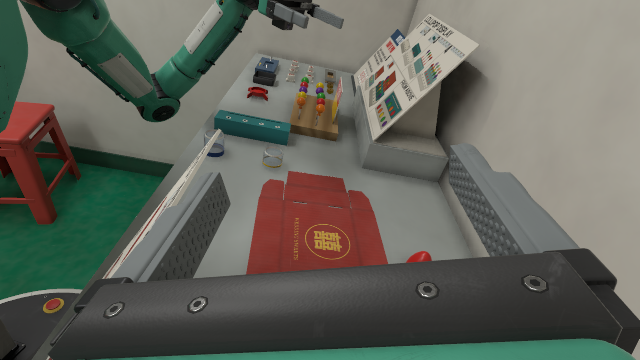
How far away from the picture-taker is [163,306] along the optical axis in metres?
0.076

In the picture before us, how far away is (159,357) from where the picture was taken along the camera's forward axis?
2.59 inches

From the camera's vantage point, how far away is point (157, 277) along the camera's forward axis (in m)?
0.110

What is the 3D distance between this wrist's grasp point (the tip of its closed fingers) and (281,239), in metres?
0.449

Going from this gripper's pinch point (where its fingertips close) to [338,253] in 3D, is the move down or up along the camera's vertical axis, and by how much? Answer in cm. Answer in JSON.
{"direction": "down", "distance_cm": 13.3}

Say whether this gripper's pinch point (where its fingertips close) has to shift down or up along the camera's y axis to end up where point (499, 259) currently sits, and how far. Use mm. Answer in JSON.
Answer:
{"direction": "down", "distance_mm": 19}

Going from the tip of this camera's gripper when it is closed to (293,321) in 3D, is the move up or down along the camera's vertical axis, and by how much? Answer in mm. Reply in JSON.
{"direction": "down", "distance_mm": 30}

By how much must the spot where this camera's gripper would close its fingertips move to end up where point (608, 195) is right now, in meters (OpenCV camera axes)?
(0.353, 0.021, 0.248)

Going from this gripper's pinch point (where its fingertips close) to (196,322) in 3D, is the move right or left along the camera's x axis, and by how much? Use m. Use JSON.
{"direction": "left", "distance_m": 0.033}

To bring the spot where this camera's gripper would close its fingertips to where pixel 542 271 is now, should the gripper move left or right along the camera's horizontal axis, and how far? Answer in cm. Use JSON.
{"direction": "right", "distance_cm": 3.9}

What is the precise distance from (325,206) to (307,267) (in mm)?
171

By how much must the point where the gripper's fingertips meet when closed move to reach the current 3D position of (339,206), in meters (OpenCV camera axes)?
(0.035, 0.058, 0.541)

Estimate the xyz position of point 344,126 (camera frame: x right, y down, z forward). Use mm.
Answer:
(77, -168, 1044)

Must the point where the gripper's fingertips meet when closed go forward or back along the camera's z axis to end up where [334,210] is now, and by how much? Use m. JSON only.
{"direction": "forward", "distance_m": 0.526}

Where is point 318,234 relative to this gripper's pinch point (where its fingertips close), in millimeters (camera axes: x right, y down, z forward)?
(-9, 104, 458)

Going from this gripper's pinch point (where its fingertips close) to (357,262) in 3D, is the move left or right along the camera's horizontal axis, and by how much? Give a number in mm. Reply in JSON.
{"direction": "right", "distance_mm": 60}

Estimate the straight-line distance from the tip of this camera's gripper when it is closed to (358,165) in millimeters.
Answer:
707

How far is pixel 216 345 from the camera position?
6.5 cm

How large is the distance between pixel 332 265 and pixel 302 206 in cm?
15.6

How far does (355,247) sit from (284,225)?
13.9 cm
